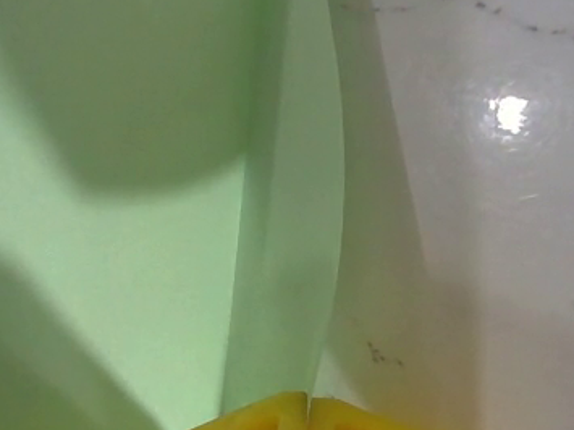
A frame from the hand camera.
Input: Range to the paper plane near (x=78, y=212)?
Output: about 0.103 meters
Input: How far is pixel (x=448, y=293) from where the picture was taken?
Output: about 0.082 meters
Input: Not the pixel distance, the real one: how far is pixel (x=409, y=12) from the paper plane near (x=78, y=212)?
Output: about 0.060 meters
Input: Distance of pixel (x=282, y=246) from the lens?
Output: about 0.099 meters
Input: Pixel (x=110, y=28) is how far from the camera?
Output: about 0.095 meters
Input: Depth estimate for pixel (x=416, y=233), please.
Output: about 0.084 meters
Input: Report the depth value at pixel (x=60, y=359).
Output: about 0.108 meters
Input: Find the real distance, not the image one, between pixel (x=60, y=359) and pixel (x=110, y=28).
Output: about 0.055 meters
